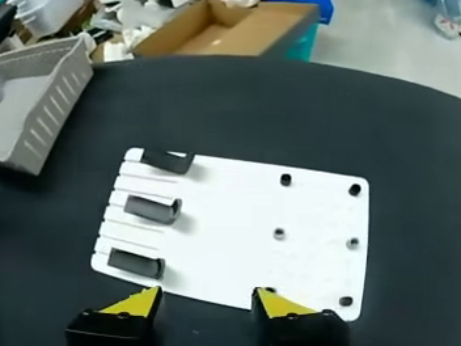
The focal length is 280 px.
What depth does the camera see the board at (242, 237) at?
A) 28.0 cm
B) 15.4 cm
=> A
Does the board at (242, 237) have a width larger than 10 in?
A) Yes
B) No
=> B
